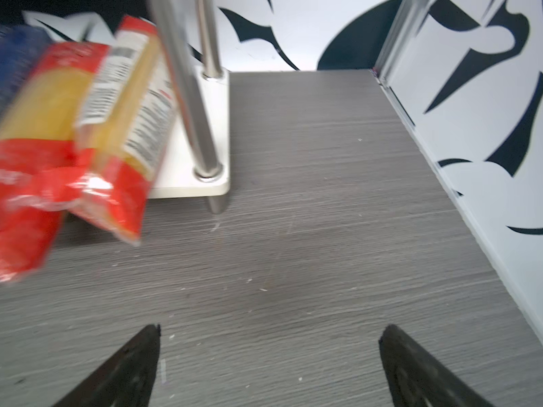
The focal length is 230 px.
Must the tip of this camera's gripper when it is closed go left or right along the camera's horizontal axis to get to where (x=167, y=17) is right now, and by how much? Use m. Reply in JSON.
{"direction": "left", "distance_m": 0.054}

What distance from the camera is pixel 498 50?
0.312 metres

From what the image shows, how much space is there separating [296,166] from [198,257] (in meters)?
0.177

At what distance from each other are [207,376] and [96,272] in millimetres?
152

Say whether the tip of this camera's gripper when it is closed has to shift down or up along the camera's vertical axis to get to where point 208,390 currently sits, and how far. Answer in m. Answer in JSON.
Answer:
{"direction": "down", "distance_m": 0.101}

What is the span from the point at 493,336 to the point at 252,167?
1.075ft

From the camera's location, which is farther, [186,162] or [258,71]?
[258,71]

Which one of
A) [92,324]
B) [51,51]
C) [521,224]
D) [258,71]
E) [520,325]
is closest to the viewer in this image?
[92,324]

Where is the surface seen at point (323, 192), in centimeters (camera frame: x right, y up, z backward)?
(7.2, 1.4, -31.3)

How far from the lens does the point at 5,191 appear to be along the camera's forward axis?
0.533 feet

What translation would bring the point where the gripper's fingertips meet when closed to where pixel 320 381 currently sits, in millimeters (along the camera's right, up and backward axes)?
(45, -100, -112)

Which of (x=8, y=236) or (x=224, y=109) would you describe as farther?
(x=224, y=109)

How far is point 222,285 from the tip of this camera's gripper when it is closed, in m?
0.159

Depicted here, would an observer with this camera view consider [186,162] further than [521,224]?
No

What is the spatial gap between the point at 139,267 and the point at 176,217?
0.064 meters

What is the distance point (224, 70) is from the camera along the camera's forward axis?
1.050 feet

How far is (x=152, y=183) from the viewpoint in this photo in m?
0.220

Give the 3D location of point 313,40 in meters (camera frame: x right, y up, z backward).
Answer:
(0.084, 0.305, -0.456)

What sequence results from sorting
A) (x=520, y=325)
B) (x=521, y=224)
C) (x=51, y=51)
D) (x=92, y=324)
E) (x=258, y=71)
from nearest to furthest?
(x=92, y=324) → (x=520, y=325) → (x=51, y=51) → (x=521, y=224) → (x=258, y=71)

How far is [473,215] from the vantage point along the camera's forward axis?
1.179 ft

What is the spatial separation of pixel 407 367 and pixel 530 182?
1.190 feet

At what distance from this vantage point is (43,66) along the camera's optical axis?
0.834 ft

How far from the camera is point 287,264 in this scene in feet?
0.846

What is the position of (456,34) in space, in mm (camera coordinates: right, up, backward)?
(296, 253, -365)

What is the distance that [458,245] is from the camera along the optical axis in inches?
11.28

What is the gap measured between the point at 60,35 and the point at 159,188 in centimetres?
39.5

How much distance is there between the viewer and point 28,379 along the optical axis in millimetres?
192
